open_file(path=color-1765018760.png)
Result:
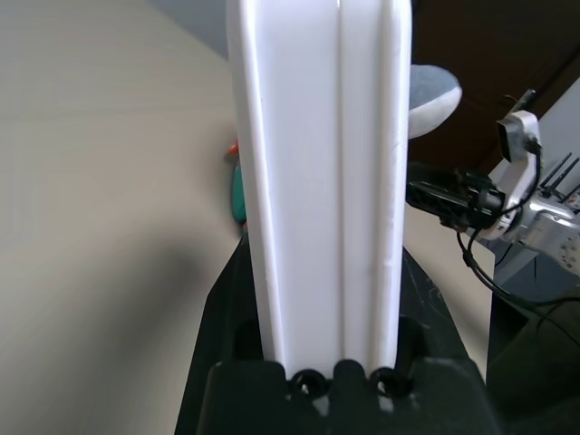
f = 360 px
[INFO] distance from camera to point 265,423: 5.6 cm.
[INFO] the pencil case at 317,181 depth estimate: 6.0 cm.
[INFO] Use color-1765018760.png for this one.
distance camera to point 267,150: 5.8 cm.
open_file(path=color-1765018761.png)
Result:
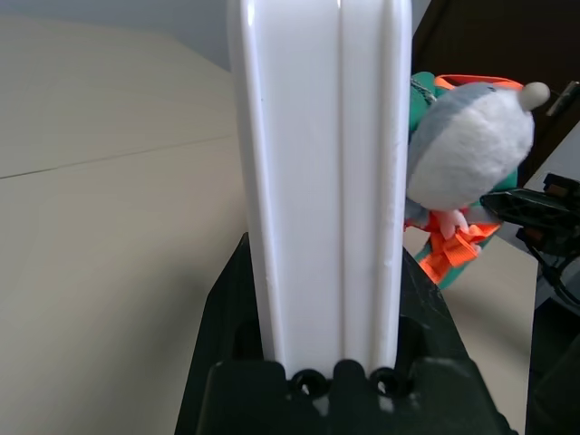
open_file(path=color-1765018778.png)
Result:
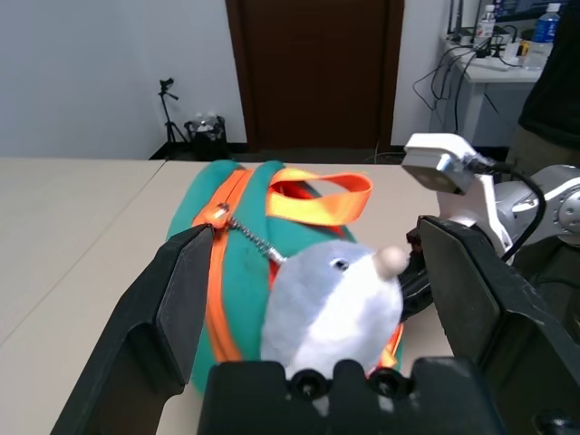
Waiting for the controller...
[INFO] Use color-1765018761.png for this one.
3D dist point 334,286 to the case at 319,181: 2.0 cm.
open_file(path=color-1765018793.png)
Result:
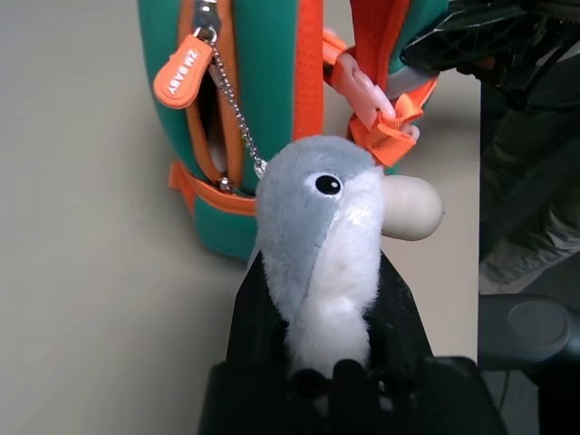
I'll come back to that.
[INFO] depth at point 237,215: 20.4 cm.
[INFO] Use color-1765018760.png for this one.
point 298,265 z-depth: 6.5 cm.
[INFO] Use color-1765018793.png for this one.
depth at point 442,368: 6.3 cm.
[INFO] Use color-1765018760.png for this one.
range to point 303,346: 6.9 cm.
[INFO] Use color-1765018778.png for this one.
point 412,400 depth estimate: 6.1 cm.
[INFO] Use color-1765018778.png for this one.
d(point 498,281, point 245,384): 6.3 cm.
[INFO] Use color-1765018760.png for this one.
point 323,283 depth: 6.6 cm.
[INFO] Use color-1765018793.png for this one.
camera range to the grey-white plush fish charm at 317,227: 8.3 cm.
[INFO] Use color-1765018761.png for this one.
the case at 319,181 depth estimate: 6.1 cm.
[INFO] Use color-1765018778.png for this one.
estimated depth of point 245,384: 6.5 cm.
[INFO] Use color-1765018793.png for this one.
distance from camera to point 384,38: 17.9 cm.
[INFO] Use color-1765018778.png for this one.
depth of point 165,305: 8.0 cm.
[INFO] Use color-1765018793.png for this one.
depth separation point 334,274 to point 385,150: 12.5 cm.
